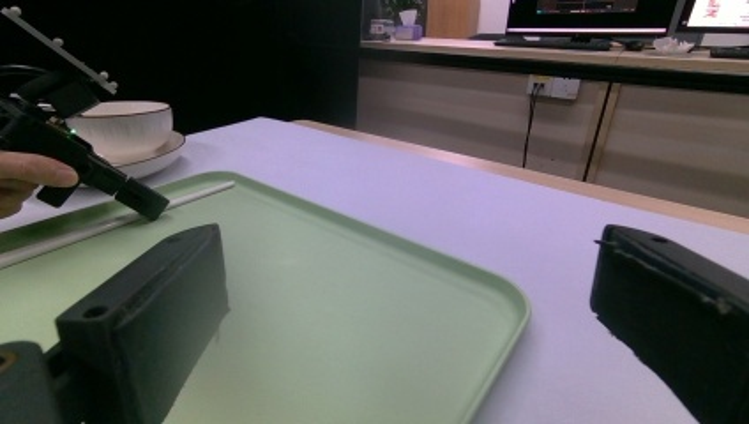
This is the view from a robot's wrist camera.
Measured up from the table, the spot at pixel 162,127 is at 5.2 cm.
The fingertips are 12.5 cm off the table.
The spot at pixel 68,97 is 12.2 cm above the table.
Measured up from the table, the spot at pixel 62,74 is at 13.9 cm.
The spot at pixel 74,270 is 0.0 cm above the table.
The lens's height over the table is 18.3 cm.
